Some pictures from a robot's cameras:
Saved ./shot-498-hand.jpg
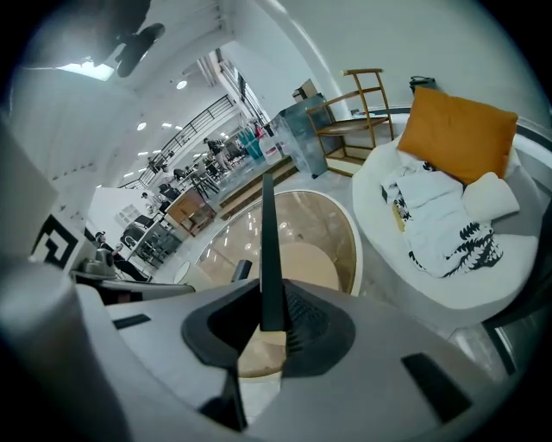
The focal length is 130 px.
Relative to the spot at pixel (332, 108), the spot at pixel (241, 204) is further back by 0.88 m.
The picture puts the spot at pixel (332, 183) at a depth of 1.18 m.
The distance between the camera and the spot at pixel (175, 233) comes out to 2.65 m.
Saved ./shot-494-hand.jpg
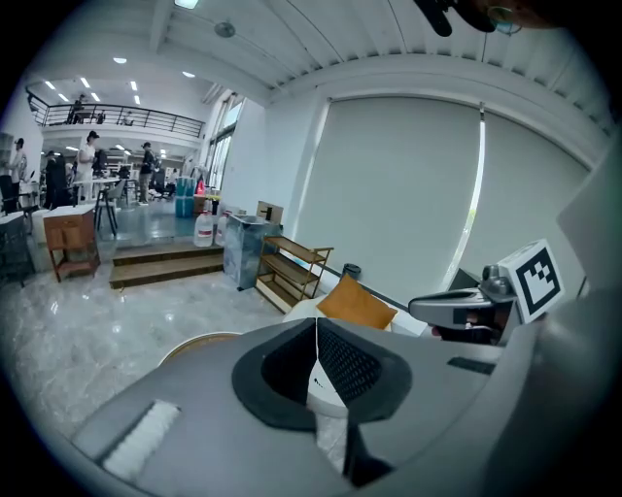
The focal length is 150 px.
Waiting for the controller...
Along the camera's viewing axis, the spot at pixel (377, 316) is 1.00 m out.
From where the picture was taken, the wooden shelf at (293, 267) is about 1.53 m away.
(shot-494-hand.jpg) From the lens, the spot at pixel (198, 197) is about 2.88 m away.
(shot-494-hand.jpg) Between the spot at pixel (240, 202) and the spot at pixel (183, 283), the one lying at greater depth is the spot at pixel (240, 202).
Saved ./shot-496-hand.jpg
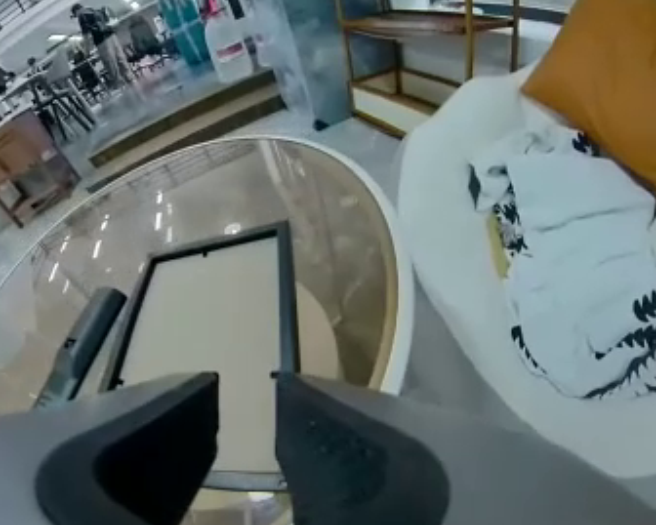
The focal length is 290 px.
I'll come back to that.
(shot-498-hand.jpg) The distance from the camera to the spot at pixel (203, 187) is 2.87 m.
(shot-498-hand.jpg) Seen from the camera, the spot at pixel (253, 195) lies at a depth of 1.92 m.
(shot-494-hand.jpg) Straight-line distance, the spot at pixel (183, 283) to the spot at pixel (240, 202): 1.67 m.
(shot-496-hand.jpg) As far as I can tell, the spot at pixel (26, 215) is 1.57 m from the camera.
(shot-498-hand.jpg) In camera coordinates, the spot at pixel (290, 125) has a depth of 1.11 m.
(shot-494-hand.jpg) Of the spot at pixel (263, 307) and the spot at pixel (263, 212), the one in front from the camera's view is the spot at pixel (263, 307).
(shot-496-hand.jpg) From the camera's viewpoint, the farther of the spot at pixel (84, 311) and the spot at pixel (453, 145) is the spot at pixel (453, 145).
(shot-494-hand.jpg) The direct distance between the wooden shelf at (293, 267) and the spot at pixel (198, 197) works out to 3.16 m.
